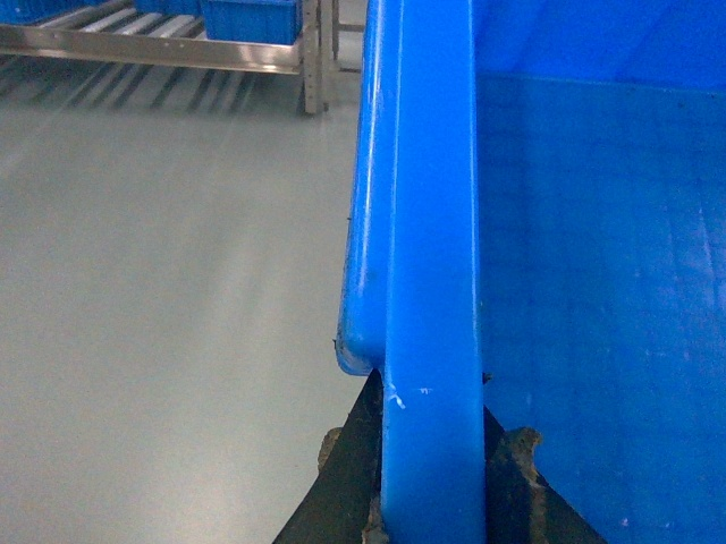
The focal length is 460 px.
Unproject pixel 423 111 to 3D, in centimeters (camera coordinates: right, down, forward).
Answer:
(0.9, -3.0, 8.1)

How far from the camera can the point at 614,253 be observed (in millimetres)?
247

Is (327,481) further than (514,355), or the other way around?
(514,355)

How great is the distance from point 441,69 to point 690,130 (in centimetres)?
27.3

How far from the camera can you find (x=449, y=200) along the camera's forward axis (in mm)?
78

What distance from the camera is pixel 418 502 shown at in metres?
0.06

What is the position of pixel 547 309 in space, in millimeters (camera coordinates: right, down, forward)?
(89, 14, 236)

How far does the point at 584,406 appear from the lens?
221mm

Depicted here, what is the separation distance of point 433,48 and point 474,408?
65 mm

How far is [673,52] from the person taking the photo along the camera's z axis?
26.7 cm

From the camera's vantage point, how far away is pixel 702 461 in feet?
0.75

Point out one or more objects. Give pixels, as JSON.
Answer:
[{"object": "shelf post", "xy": [312, 57]}, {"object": "blue box", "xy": [252, 17]}]

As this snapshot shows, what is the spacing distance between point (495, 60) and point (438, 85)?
0.23 metres

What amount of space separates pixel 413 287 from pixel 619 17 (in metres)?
0.27

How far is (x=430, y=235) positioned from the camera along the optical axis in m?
0.08

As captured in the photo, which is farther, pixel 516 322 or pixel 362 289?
pixel 516 322

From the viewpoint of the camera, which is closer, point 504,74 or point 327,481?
point 327,481

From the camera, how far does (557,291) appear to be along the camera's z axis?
24.0cm
